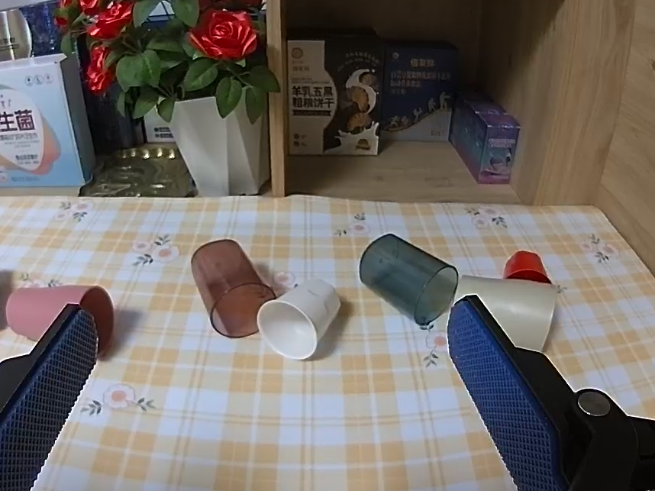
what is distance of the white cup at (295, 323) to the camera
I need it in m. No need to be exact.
The white cup at (295, 323) sits about 0.44 metres away.
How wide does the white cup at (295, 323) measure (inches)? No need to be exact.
It's about 2 inches across.
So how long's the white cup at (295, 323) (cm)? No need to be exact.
Maybe 8 centimetres.
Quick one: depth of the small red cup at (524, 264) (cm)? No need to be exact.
About 47 centimetres from the camera.
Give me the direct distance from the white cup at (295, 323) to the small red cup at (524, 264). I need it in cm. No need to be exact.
27 centimetres
